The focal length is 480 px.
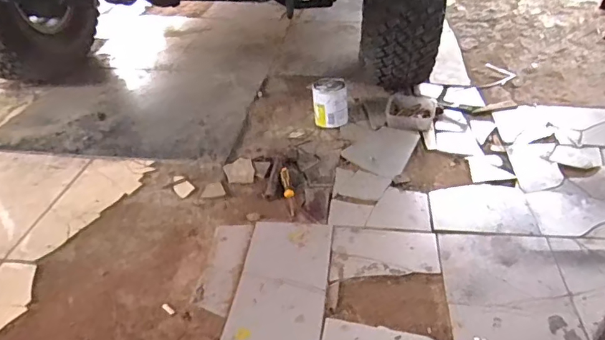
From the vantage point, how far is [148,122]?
1614mm

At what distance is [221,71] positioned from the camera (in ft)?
6.258

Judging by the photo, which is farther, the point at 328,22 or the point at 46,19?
the point at 328,22

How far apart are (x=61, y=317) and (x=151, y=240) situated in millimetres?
244

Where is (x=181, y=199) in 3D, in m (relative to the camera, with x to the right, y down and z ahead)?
(-0.316, 0.076, 1.284)

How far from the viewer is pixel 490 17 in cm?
229.0

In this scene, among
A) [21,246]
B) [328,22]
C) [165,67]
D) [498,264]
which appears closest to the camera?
[498,264]

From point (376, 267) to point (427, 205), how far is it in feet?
0.795

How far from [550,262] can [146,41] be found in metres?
1.937

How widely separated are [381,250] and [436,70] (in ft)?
3.246

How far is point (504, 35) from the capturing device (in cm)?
210.7

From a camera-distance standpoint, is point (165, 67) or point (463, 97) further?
point (165, 67)

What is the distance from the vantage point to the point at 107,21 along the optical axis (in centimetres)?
244.3

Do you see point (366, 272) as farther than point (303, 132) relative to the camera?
No

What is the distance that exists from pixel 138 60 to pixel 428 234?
159.5cm

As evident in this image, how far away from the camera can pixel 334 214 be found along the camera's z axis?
120.7cm

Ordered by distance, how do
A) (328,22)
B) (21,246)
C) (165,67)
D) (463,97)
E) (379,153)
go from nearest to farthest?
(21,246) < (379,153) < (463,97) < (165,67) < (328,22)

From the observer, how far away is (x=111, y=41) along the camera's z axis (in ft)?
7.582

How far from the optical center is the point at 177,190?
1313mm

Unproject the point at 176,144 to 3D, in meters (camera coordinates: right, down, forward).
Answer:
(-0.390, -0.079, 1.505)

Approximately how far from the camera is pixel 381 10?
1.398 meters

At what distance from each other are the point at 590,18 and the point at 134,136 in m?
2.043

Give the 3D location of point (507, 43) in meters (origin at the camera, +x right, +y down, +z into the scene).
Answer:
(0.890, -0.547, 2.048)
